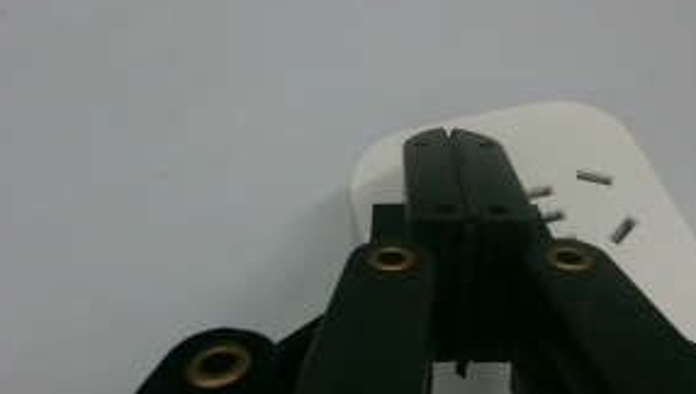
> For this image, determine the depth of the spot at pixel (49, 35). Reply in plain English.
It's 20.2 centimeters away.
> For this image, determine the depth of the spot at pixel (310, 88). Reply in plain English.
It's 17.7 centimeters away.
> For this image, determine the depth of the spot at pixel (15, 268). Reply in plain English.
It's 14.9 centimeters away.
> For this image, determine the depth of the spot at pixel (629, 254). Reply in plain English.
It's 10.2 centimeters away.
